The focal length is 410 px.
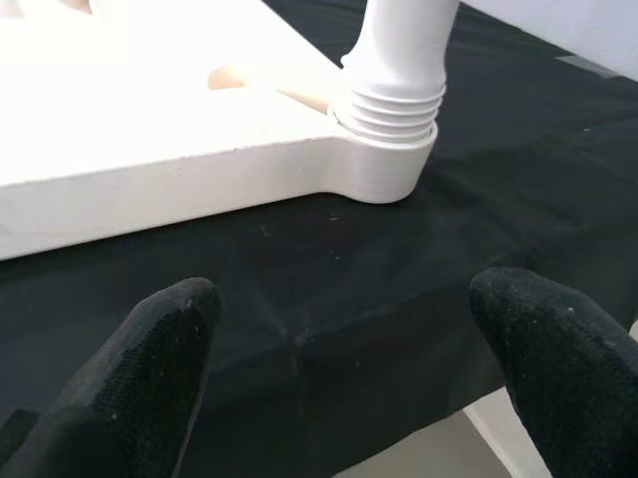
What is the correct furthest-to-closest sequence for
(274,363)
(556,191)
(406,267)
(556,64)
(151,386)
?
(556,64) > (556,191) > (406,267) > (274,363) > (151,386)

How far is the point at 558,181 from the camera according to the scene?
25.3cm

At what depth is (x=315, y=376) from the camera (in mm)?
163

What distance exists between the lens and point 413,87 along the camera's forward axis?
0.555 feet

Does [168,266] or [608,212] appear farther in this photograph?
[608,212]

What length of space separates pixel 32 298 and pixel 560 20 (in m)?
0.586

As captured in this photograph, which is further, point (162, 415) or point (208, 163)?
point (208, 163)

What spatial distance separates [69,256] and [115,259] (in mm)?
18

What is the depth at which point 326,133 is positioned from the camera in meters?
0.179

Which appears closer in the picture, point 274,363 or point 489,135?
point 274,363

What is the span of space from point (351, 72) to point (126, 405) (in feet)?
0.518

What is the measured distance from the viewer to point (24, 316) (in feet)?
0.464

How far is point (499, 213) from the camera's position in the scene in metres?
0.222

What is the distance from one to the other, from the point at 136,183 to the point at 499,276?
0.136 metres

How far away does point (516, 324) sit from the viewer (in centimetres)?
8.1

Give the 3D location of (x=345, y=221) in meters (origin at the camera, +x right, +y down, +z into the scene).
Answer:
(0.012, -0.009, 0.202)

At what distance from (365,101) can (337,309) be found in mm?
89

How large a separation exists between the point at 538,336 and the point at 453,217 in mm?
147

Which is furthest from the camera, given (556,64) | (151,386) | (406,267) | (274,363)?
(556,64)

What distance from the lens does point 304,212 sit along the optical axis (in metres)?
0.202

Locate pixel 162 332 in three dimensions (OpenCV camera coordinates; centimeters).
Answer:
(-2.9, 1.7, 7.3)

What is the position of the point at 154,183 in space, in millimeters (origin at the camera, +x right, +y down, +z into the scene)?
(-67, -23, 163)

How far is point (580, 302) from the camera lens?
0.244ft
